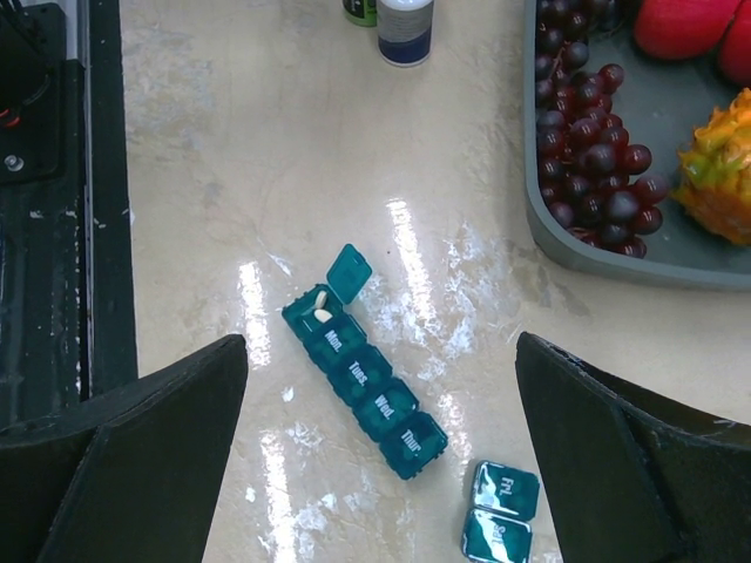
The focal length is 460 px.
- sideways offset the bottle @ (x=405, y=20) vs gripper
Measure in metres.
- 0.018 m to the right.
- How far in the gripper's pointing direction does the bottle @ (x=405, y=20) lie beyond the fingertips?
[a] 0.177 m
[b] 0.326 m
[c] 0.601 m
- [b]
